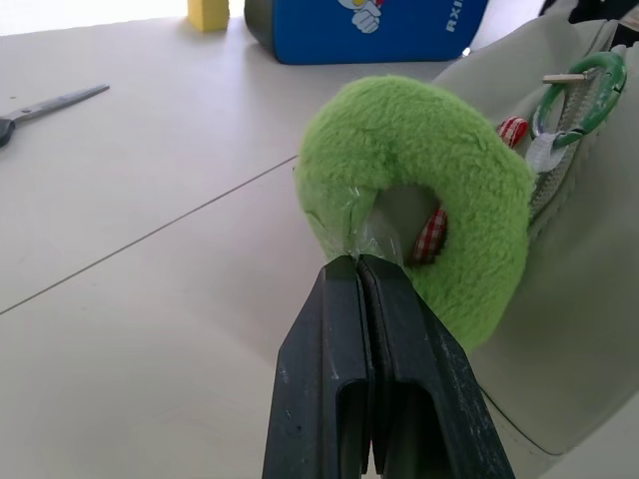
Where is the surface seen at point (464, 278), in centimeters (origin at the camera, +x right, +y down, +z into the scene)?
(3.5, 0.9, 9.5)

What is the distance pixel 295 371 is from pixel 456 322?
0.051 metres

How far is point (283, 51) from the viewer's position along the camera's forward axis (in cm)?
49.8

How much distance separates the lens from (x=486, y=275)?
0.303ft

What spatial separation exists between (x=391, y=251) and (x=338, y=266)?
0.021 m

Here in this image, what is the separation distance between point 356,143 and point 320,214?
2.0 centimetres

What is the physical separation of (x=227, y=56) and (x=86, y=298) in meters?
0.411

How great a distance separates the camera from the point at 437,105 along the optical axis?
9.0 centimetres

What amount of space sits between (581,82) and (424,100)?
2.22 inches

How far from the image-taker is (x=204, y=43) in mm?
539

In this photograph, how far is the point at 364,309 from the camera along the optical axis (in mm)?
73

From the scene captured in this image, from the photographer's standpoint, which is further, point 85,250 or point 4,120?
point 4,120

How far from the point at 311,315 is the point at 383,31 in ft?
1.884

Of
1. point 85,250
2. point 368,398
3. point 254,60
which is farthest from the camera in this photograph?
point 254,60

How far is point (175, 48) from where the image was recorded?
1.667ft

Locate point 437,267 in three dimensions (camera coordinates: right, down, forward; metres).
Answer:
(0.030, 0.007, 0.100)

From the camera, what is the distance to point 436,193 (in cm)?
9.7

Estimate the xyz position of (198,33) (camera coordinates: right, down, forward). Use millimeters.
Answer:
(-176, -302, 562)

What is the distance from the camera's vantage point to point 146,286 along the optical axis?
0.219 metres

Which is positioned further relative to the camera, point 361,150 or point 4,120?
point 4,120

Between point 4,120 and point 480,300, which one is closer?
point 480,300

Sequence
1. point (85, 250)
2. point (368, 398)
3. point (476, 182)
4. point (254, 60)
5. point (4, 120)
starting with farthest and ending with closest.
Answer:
point (254, 60), point (4, 120), point (85, 250), point (476, 182), point (368, 398)

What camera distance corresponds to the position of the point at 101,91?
0.389m
